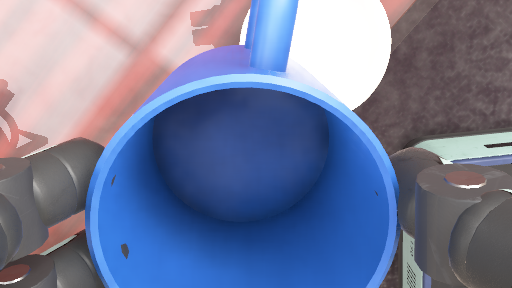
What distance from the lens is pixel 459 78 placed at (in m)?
1.287

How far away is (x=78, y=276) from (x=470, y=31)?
1309mm

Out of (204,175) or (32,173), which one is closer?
(32,173)

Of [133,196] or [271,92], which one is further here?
[271,92]

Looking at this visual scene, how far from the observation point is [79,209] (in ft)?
0.449

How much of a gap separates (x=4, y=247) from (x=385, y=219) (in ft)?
0.330

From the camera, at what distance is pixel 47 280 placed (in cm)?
12.9

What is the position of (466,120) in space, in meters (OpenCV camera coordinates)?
(0.582, -0.065, 1.325)

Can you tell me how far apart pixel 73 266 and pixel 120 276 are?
0.014 meters

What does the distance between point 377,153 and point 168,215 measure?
0.335ft

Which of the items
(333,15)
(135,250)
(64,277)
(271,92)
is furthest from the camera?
(333,15)

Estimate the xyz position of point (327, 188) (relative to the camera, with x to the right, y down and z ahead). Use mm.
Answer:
(30, 19, 204)

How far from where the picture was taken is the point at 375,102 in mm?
1298

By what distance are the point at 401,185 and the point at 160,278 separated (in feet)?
0.283

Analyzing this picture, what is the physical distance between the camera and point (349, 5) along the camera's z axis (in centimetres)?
44.4

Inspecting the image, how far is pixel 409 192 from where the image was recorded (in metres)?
0.132

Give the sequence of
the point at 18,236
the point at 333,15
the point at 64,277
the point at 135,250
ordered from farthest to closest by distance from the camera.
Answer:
1. the point at 333,15
2. the point at 135,250
3. the point at 64,277
4. the point at 18,236

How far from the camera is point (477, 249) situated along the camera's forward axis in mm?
106

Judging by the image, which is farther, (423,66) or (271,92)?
(423,66)

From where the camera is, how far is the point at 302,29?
1.494 feet

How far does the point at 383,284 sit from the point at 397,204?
145.4 centimetres

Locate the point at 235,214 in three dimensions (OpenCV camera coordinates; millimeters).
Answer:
(-10, 33, 224)

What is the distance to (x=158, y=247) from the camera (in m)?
0.177
